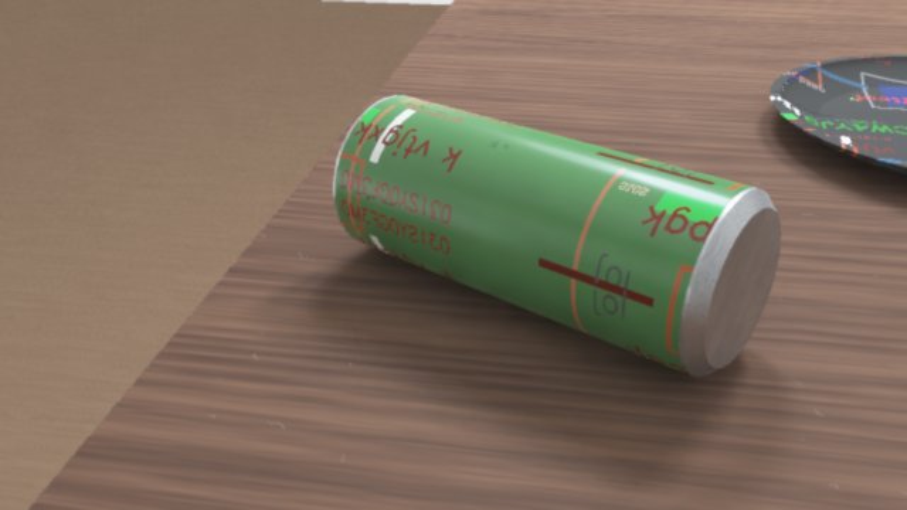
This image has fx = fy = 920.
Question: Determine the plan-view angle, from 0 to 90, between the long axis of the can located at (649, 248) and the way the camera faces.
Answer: 50 deg

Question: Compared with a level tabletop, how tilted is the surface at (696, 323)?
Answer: 90 deg

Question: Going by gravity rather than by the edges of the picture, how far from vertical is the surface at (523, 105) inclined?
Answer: 90 deg

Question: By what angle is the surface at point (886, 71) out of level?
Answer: 27 deg

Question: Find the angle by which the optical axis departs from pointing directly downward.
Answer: 62 deg

